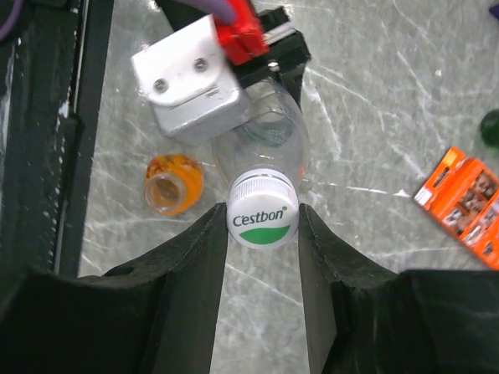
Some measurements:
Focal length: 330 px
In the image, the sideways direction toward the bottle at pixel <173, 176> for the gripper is left.
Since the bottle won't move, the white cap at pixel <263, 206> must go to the left in the image to meet it.
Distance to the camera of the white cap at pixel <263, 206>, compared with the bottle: closer.
